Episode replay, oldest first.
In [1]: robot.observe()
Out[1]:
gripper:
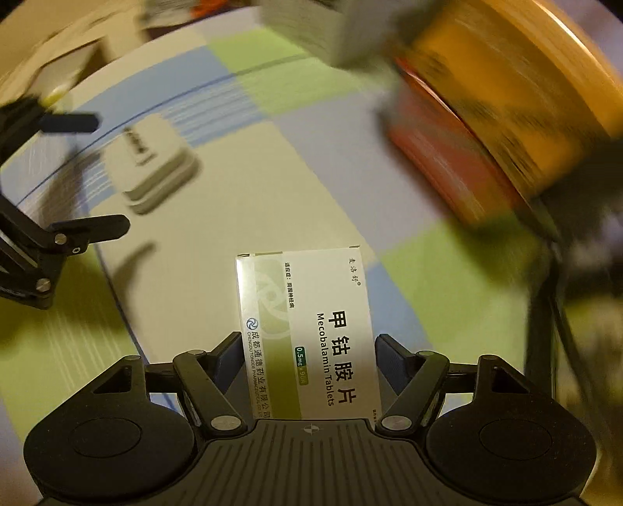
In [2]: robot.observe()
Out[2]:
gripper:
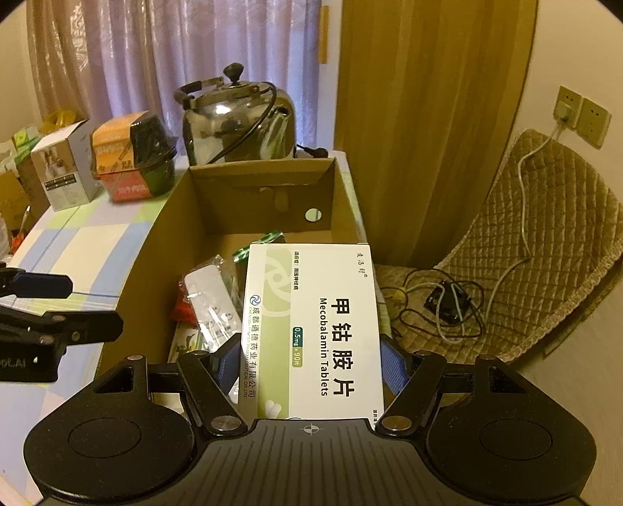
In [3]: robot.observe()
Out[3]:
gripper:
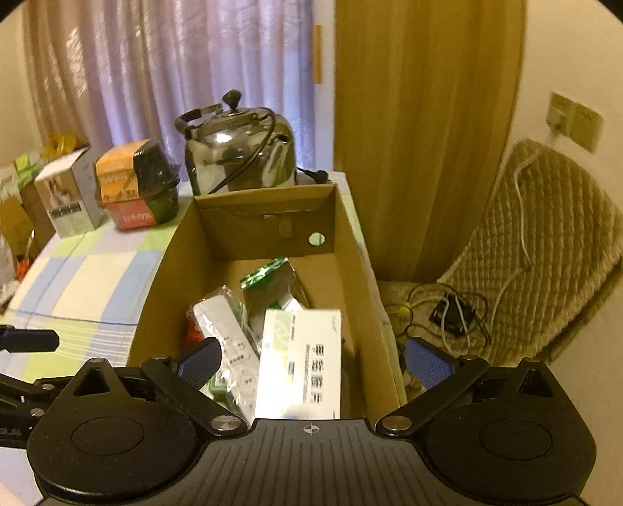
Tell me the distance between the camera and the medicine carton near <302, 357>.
~245 mm
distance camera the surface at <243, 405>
~238 mm
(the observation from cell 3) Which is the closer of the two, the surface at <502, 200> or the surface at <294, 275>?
the surface at <294, 275>
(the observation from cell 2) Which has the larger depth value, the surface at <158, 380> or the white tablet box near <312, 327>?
the white tablet box near <312, 327>
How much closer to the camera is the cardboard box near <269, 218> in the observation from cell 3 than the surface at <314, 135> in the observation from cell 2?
1014 mm
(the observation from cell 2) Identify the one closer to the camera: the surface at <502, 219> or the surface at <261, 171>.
the surface at <261, 171>
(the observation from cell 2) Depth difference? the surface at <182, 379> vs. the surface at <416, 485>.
~40 mm
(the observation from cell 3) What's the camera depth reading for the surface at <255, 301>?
~376 mm
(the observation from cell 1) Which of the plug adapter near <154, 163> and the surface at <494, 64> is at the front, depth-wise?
the surface at <494, 64>
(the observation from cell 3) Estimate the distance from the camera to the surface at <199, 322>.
~290 mm
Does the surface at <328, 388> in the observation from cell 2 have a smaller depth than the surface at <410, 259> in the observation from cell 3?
yes
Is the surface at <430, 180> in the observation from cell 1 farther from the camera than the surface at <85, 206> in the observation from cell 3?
no
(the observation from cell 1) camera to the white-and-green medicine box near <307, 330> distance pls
~131 mm
